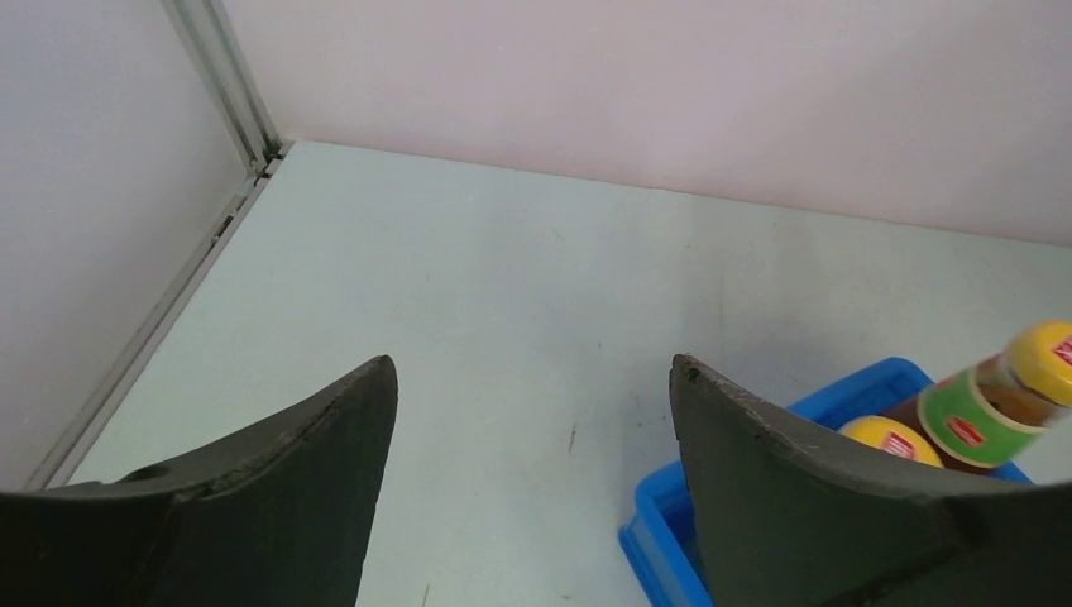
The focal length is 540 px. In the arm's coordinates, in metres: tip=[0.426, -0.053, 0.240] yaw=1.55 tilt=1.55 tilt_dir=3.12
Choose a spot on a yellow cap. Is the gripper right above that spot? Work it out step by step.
Yellow cap: pixel (1039, 348)
Going straight down, the gripper lands at: (518, 566)
Offset right in the image: about 0.193 m
Offset up in the image: about 0.033 m
Image right, in the arm's axes = (cos(yaw), sin(yaw)) = (cos(1.55), sin(1.55)) = (0.021, 1.000)
Image up, in the arm's axes = (-sin(yaw), cos(yaw)) = (-1.000, 0.021)
Move = offset right * image right + offset up * image up = 0.193 * (0.021, 1.000) + 0.033 * (-1.000, 0.021) = (-0.029, 0.194) m
Goal = tip + move = (0.426, -0.053) + (-0.029, 0.194) = (0.397, 0.141) m
Length of the move = sqrt((-0.029)^2 + 0.194^2) = 0.196 m
Lined up (within 0.02 m)? 0.196 >= 0.02, so no
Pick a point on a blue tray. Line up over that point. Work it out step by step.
Blue tray: pixel (656, 538)
Going straight down, the gripper lands at: (518, 566)
Offset right in the image: about 0.065 m
Offset up in the image: about -0.006 m (measured parallel to the ground, though from here the point appears above the landing spot)
Image right, in the arm's axes = (cos(yaw), sin(yaw)) = (cos(1.55), sin(1.55)) = (0.021, 1.000)
Image up, in the arm's axes = (-sin(yaw), cos(yaw)) = (-1.000, 0.021)
Move = offset right * image right + offset up * image up = 0.065 * (0.021, 1.000) + (-0.006) * (-1.000, 0.021) = (0.007, 0.065) m
Goal = tip + move = (0.426, -0.053) + (0.007, 0.065) = (0.433, 0.012) m
Length of the move = sqrt(0.007^2 + 0.065^2) = 0.065 m
Lined up before the move (within 0.02 m)? 0.065 >= 0.02, so no
